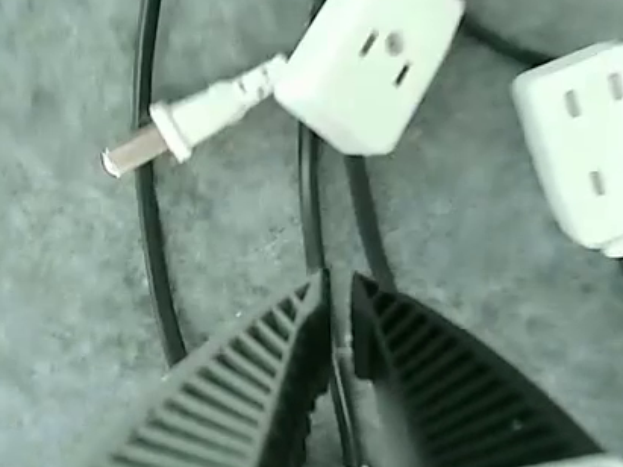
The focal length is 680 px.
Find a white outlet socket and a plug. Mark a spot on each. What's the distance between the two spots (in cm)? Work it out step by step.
White outlet socket: at (593, 132), depth ≈ 17.8 cm
Plug: at (364, 64), depth ≈ 17.1 cm
Difference across the image ≈ 6.1 cm
Depth difference = 17.8 - 17.1 = 0.7 cm
Distance = sqrt(difference across the image^2 + depth difference^2) = sqrt(6.1^2 + 0.7^2) = 6.1 cm
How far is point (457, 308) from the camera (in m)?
0.198
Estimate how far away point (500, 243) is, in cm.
19.9
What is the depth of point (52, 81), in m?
0.193
